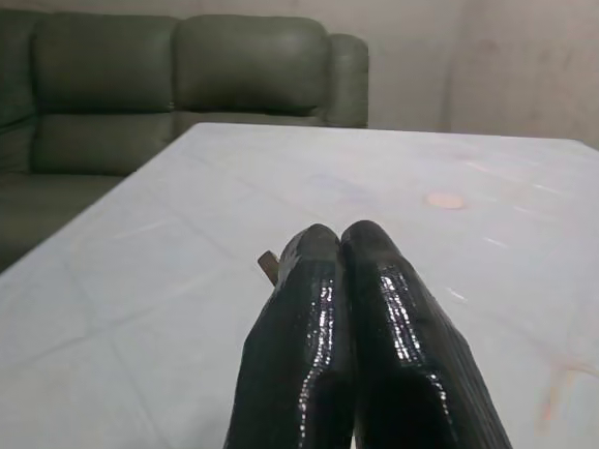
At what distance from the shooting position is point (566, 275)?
326mm

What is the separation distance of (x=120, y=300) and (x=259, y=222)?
158 millimetres

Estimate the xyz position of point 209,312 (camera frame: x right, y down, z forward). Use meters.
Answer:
(-0.057, 0.056, 0.265)

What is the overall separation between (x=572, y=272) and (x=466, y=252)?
0.081m

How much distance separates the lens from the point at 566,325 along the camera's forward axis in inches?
10.52

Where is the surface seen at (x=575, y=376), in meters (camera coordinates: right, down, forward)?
(0.149, 0.082, 0.226)

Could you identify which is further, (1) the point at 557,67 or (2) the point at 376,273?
(1) the point at 557,67

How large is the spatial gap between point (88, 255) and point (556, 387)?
32.7 centimetres

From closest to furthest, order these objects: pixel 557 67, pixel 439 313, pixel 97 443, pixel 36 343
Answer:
1. pixel 439 313
2. pixel 97 443
3. pixel 36 343
4. pixel 557 67

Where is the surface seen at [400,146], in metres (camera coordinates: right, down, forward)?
(0.191, -0.147, 0.785)

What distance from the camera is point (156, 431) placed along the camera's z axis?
18.4cm

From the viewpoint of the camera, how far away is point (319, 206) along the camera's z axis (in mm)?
448

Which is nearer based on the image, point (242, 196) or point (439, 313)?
point (439, 313)

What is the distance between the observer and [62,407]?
0.195 meters

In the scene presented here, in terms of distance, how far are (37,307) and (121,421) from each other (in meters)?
0.119

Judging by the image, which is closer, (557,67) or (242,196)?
(242,196)

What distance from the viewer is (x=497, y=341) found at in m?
0.251

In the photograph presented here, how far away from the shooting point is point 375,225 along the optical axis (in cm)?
9.6

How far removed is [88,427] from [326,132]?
2.354 feet

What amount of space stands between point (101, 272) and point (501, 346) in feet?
0.894

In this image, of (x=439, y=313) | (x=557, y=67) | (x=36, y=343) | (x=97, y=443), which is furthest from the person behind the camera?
(x=557, y=67)

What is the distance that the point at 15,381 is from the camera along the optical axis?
0.682 ft

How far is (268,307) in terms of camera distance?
69mm
